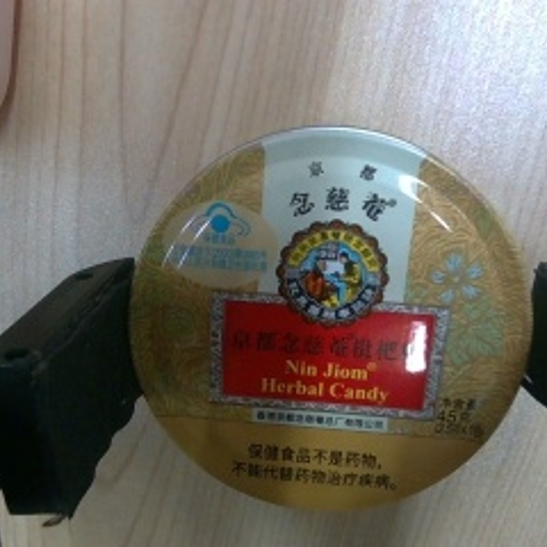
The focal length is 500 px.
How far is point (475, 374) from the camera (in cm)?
7.8
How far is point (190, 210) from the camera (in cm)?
7.5
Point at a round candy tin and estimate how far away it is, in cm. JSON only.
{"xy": [329, 306], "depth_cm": 7.5}
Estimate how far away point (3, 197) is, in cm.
10.7
